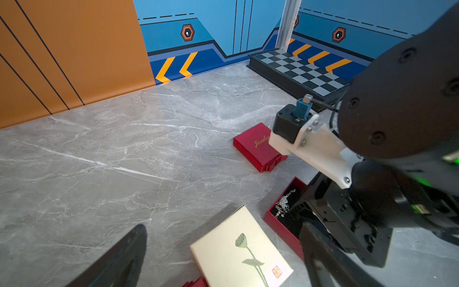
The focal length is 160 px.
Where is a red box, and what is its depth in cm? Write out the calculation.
Pixel: (251, 144)
Edges: (246, 130), (275, 165)
Size in the image = sqrt((275 - 246)^2 + (165 - 130)^2) = 45 px
Actual size ≈ 9.2 cm
Distance from the camera = focal length * actual size / size in the image = 160 * 9.2 / 45 = 32.7 cm
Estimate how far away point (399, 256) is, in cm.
23.0
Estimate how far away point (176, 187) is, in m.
0.285
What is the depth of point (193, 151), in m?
0.337
